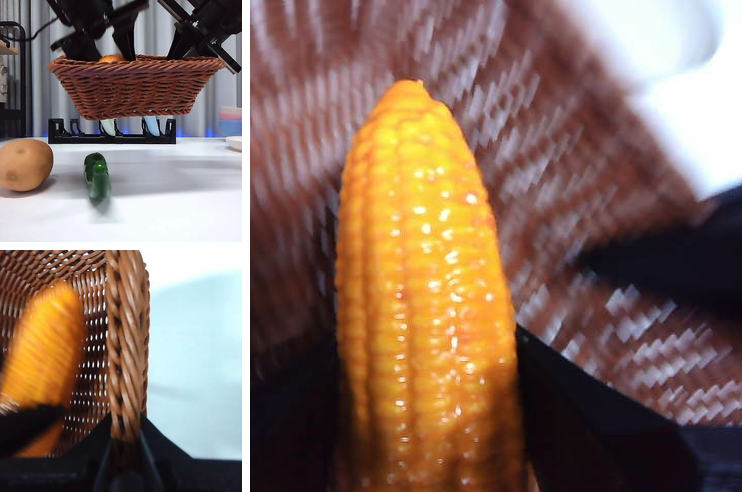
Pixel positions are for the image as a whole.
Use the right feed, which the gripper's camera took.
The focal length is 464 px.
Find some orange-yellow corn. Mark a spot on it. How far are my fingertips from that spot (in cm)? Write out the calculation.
Where the fingertips would meet: at (429, 340), depth ~ 13.3 cm
Orange-yellow corn: at (421, 308), depth ~ 10.4 cm
Forward = object depth - fingertip depth = 10.4 - 13.3 = -2.9 cm
Right of the fingertips ~ -0.2 cm
Down from the fingertips ~ -1.3 cm
Straight-line distance = sqrt(forward**2 + right**2 + down**2) = sqrt((-2.9)**2 + (-0.2)**2 + (-1.3)**2) = 3.2 cm
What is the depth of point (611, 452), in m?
0.076
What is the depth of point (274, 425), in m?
0.083
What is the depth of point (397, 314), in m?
0.105
